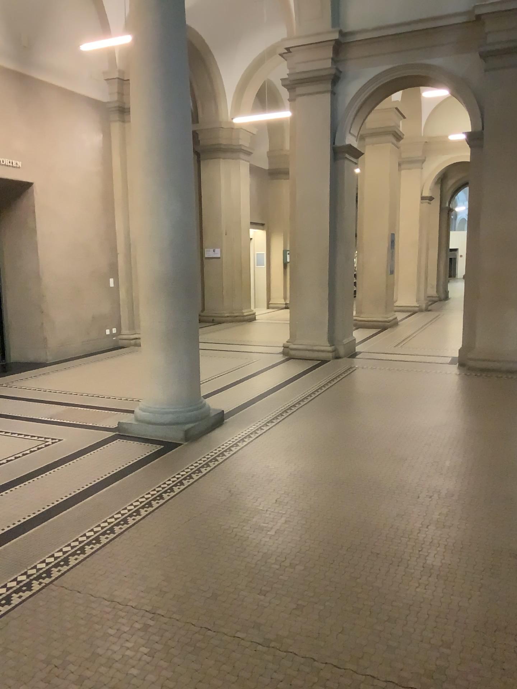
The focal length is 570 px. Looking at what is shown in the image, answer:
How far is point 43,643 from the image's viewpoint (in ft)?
7.63

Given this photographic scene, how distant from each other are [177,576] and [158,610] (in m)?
0.28

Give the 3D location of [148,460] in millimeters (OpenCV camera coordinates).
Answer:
(-845, 954, 4422)

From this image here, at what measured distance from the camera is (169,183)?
195 inches

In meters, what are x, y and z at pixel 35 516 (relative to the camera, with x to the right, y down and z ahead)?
(-1.34, 1.08, 3.44)

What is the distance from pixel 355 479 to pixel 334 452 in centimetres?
55

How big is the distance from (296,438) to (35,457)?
2.10 metres

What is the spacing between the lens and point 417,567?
286cm

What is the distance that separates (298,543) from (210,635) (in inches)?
33.5

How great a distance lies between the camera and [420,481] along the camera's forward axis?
3.90m

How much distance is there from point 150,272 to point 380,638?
3458mm

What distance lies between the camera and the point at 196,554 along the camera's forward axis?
3004 millimetres

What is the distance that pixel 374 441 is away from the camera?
4719 mm

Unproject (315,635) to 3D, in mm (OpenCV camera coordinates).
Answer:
(238, 1232, 2361)

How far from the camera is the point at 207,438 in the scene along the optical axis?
4934 millimetres

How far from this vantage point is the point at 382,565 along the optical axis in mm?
2883

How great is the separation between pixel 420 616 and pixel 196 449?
252 centimetres

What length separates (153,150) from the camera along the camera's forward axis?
193 inches
